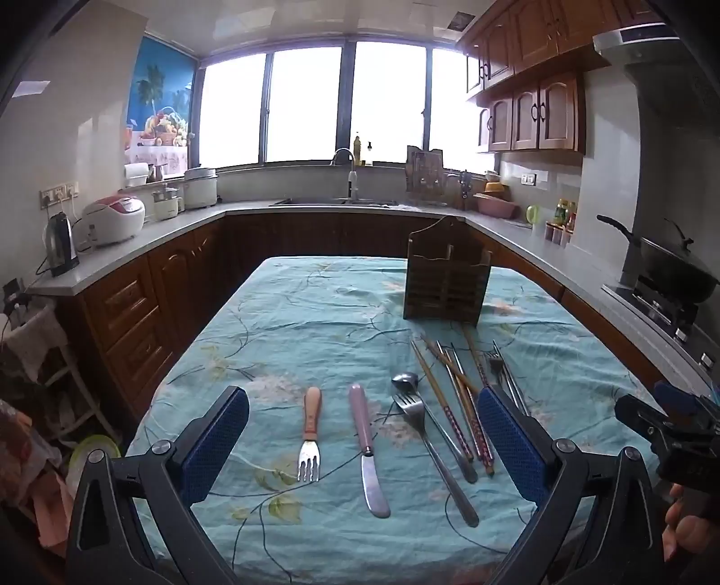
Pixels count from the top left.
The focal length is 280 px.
Distance of the surface at column 533, row 346 from camera < 20 cm? (yes/no)
No

What's the straight distance from the surface at column 533, row 346 over to the surface at column 254, row 137 in cm? No need to be exact.
222 cm

How far does the surface at column 481, row 372 lie from the point of view of this shot in cm? No need to be exact.
32 cm

Compute the depth of the surface at column 503, row 331 in camera coordinates. (in cm) No need to be exact.
41 cm

